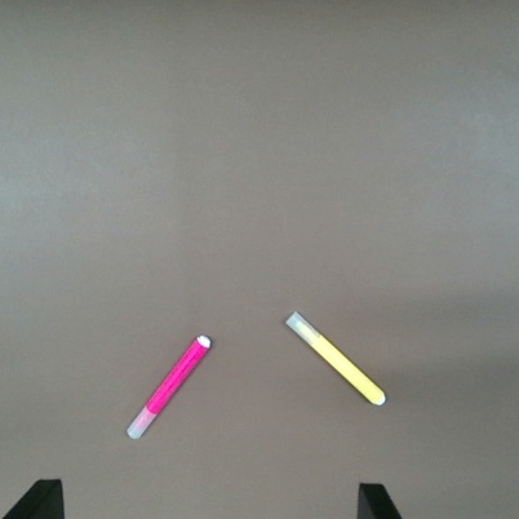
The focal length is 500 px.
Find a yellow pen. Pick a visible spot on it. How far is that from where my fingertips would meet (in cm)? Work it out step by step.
Where the fingertips would meet: pixel (215, 493), depth ≈ 16.4 cm
Yellow pen: pixel (298, 323), depth ≈ 50.3 cm
Forward = object depth - fingertip depth = 50.3 - 16.4 = 33.9 cm
Right of the fingertips ≈ 6.1 cm
Down from the fingertips ≈ -4.8 cm
Distance = √(forward² + right² + down²) = √(33.9² + 6.1² + (-4.8)²) = 34.8 cm
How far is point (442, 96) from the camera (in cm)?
47.0
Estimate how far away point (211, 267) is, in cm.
50.1
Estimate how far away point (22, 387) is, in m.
0.526
